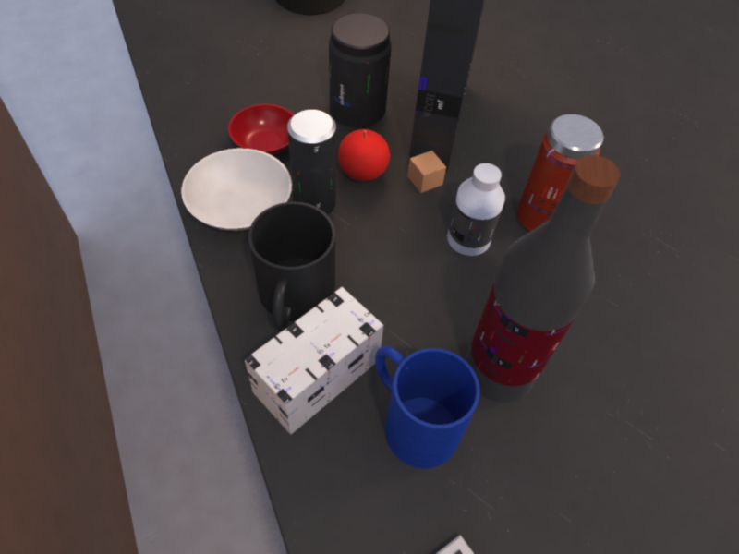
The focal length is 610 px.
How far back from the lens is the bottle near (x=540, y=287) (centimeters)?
The bottle near (x=540, y=287) sits about 48.1 cm away.
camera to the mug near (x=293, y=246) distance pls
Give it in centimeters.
71.1 cm, roughly.
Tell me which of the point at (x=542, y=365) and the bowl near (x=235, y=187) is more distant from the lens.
The bowl near (x=235, y=187) is the more distant one.
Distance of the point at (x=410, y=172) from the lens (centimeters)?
It's 80.6 cm away.
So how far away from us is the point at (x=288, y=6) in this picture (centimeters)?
Roughly 101.2 cm.
